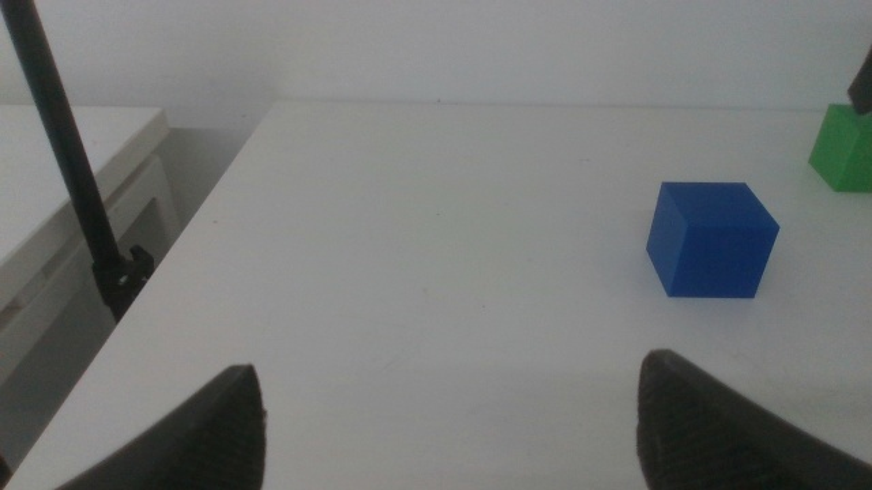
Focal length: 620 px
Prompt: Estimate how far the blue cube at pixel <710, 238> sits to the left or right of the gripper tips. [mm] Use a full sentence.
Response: The left-right offset of the blue cube at pixel <710, 238> with respect to the end effector is 145 mm right.

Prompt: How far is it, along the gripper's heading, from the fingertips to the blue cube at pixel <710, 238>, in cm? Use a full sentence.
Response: To be level with the blue cube at pixel <710, 238>, the gripper must still advance 21 cm.

